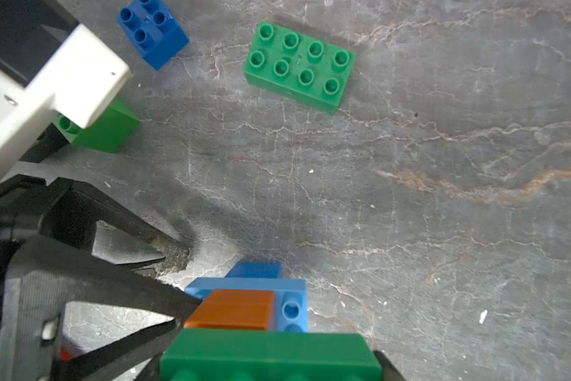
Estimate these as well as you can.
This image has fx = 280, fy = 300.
The blue square at pixel (152,27) is approximately 3.1 centimetres in width.
distance from the blue square at pixel (152,27) to the green brick at pixel (104,130) is roughly 7.0 centimetres
